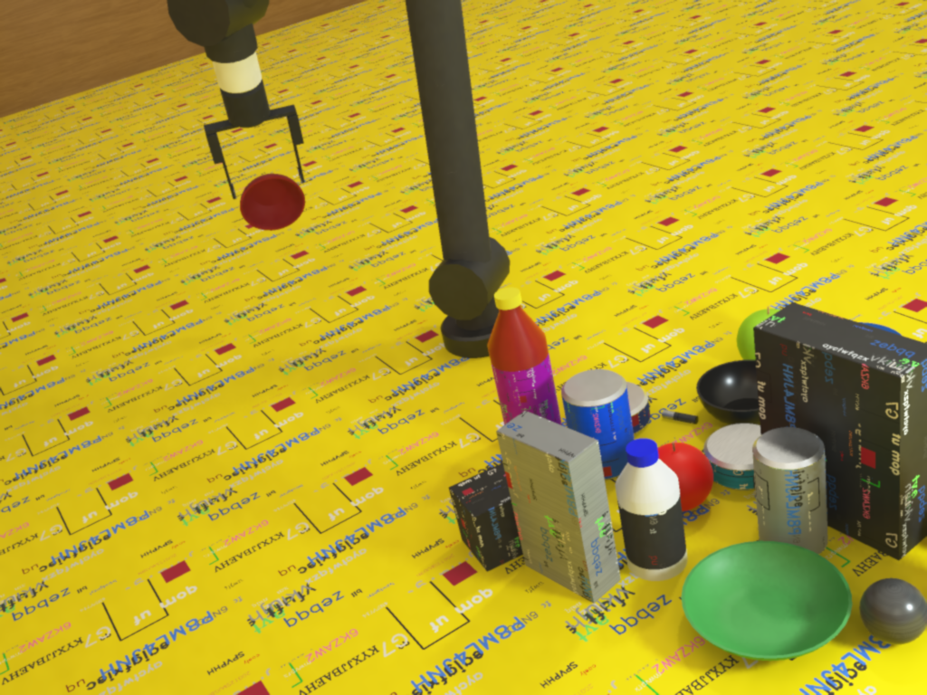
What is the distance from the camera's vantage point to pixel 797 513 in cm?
99.0

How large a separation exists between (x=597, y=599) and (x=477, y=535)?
0.457ft

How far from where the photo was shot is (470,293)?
1.45 metres

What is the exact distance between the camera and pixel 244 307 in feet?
5.96

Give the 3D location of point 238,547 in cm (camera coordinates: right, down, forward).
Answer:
(-26.5, 23.6, 122.3)

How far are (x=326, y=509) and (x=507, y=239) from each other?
2.449 ft

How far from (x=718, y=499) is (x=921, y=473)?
8.77 inches

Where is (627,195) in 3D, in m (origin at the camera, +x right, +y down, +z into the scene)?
(0.302, -0.279, 1.907)

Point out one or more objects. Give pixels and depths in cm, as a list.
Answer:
- bottle [651,514]: 99.9 cm

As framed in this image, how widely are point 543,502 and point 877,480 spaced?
314mm

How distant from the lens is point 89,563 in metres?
1.25

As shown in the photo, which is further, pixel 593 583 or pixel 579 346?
pixel 579 346

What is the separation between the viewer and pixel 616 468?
118.5 centimetres

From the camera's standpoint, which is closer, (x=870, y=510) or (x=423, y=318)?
(x=870, y=510)

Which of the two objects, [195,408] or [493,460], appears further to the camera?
[195,408]

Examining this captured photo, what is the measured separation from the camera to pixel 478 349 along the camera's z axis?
1.49 meters

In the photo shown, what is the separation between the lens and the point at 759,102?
220.4 cm

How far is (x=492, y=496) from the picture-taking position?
1088 millimetres
